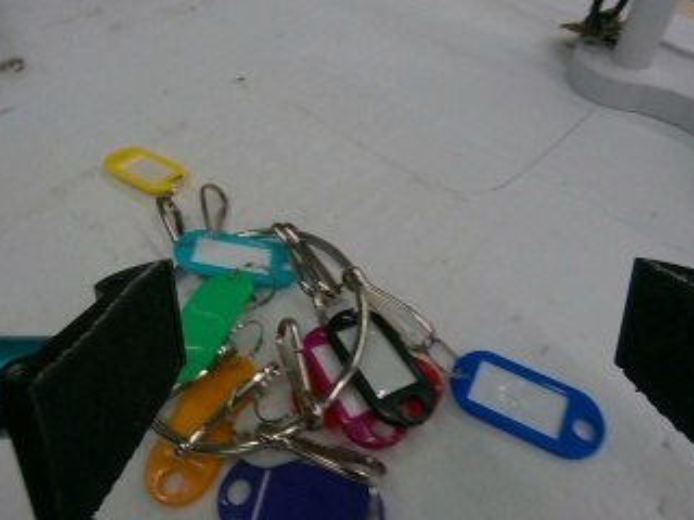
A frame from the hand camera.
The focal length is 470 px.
The distance from the camera to the yellow tag seen at x=144, y=170 comes out to 22.6 cm.
Looking at the spot at pixel x=332, y=362 and the spot at pixel x=378, y=29, the camera sits closer to the spot at pixel x=332, y=362.
The estimated depth of the spot at pixel x=354, y=373 from the camera is 14.2 cm.
Ranking the spot at pixel x=515, y=304 and the spot at pixel x=688, y=113 by depth, the farther comes out as the spot at pixel x=688, y=113.
